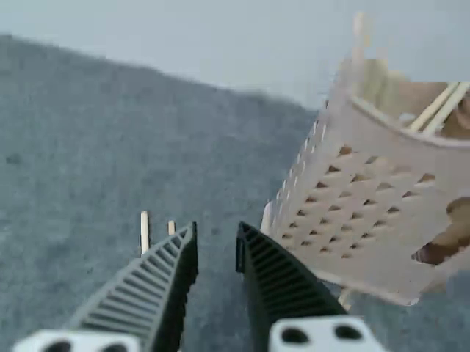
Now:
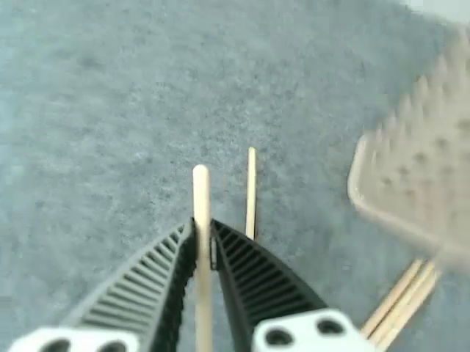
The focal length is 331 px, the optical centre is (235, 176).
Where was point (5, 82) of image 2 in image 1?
out of view
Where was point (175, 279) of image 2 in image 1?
on the gripper
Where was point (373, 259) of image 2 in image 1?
hidden
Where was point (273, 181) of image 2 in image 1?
hidden
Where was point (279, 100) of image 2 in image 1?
[193, 180]
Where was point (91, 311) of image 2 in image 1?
on the gripper
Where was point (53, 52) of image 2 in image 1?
out of view
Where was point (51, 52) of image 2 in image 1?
out of view
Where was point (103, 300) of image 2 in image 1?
on the gripper
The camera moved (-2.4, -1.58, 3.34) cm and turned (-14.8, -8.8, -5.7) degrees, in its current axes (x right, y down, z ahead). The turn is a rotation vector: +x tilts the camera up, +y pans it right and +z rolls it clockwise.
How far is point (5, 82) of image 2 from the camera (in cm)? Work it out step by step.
In image 1: out of view, so can't triangulate
Depth ≈ 23.2 cm
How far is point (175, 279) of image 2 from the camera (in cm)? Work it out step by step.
In image 1: it moves with the camera, so can't triangulate
Depth ≈ 9.8 cm
